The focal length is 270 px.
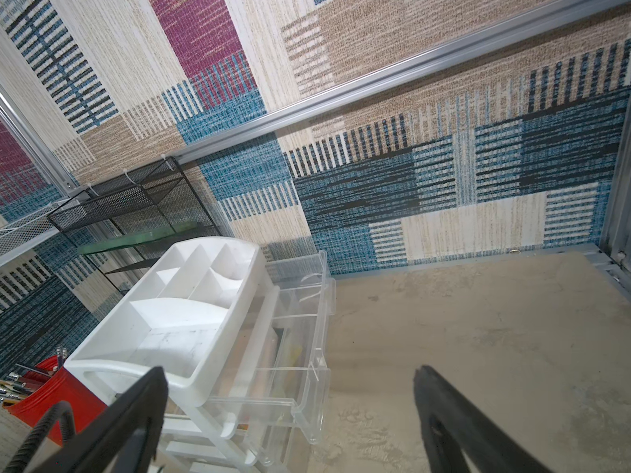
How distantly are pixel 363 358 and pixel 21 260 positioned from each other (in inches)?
33.00

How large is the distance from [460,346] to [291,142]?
18.41 inches

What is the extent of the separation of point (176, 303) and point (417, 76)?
19.20 inches

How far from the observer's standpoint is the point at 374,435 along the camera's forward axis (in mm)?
393

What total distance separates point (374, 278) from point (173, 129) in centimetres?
56.3

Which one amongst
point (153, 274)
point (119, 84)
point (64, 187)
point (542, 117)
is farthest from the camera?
point (64, 187)

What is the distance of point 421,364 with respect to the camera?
454mm

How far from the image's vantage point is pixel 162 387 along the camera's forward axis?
8.9 centimetres

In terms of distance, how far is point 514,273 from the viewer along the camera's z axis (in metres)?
0.545

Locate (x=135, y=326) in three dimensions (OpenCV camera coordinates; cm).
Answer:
(-26.6, 12.3, 36.8)

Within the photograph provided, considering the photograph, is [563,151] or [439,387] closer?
[439,387]

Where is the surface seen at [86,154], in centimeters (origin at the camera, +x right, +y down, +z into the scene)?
(-60.6, -20.2, 64.3)

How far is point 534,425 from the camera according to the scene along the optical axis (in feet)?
1.180

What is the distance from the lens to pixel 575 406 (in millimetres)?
365

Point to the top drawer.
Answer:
(297,311)

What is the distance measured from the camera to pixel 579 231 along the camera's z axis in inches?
22.22

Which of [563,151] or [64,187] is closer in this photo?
[563,151]

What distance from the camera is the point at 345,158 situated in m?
0.565
